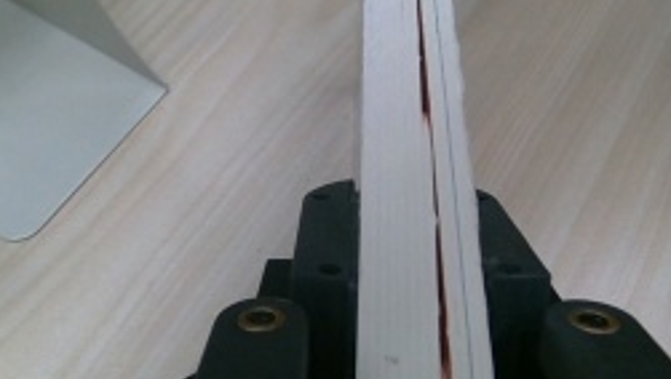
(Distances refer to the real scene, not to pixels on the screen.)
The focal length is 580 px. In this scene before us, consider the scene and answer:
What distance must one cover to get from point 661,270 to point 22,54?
270 mm

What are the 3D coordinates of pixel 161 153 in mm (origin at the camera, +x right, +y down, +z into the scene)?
(-68, -14, 228)

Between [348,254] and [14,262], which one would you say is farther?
[14,262]

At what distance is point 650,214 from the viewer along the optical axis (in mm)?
216

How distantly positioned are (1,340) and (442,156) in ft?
0.568

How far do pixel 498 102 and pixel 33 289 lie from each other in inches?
7.51

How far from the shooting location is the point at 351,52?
9.92 inches

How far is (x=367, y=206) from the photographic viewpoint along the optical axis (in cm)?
8.8

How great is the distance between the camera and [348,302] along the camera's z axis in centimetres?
8.0

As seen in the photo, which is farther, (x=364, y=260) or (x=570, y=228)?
(x=570, y=228)

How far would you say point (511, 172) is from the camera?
22.4cm

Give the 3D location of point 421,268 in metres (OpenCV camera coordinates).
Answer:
(0.012, 0.011, 0.081)

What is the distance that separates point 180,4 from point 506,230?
21.9cm

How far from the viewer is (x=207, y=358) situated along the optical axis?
0.216 feet

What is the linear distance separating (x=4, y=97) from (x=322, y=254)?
0.689ft

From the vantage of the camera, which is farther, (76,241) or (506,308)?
(76,241)

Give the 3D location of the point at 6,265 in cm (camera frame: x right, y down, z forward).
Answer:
(-11.7, 2.7, 20.7)

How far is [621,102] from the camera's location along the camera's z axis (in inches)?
9.44

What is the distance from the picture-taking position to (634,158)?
22.7 centimetres

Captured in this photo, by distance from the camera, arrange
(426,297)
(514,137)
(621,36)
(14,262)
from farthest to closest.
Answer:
1. (621,36)
2. (514,137)
3. (14,262)
4. (426,297)

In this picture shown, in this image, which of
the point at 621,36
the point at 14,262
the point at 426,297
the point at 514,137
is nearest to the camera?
the point at 426,297

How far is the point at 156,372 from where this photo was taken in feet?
0.621
